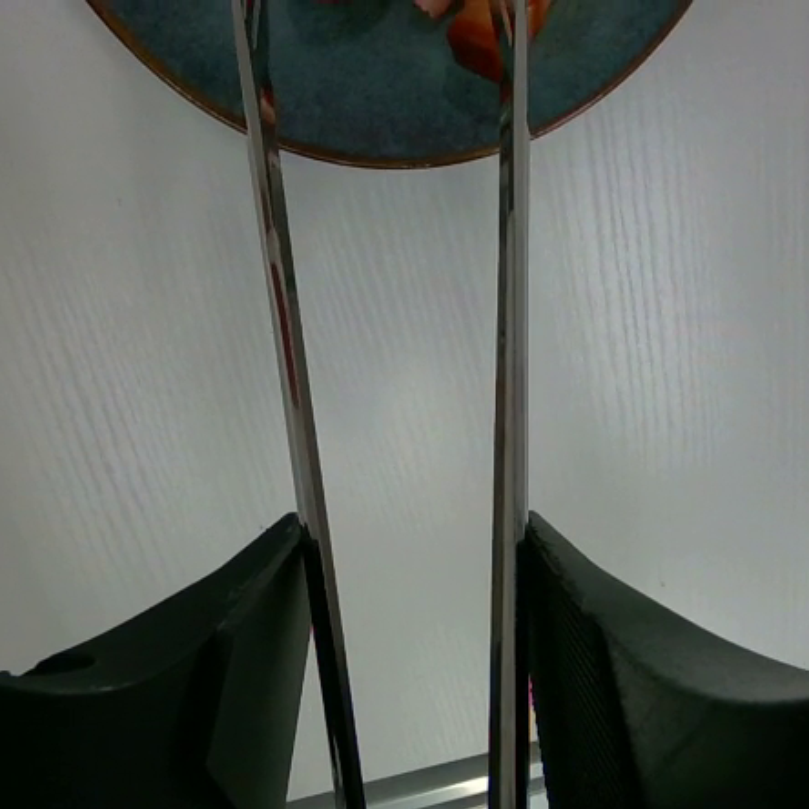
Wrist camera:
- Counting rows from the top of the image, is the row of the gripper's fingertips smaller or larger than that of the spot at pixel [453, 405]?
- Larger.
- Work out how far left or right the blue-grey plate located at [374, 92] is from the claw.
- Left by 1.2 cm.
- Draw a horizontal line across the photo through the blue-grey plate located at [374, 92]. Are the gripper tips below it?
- Yes.
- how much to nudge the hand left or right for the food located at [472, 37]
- Right by 1.7 cm.
